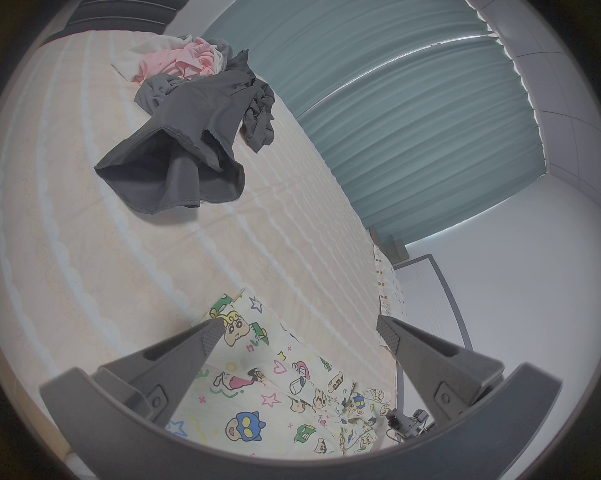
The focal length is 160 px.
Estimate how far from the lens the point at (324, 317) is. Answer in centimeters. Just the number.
35.1
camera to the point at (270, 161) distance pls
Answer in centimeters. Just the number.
44.5
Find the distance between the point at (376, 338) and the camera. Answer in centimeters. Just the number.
57.9
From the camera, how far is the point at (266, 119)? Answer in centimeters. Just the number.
39.5
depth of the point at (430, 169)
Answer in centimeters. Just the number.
114.2
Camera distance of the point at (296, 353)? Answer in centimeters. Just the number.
23.7
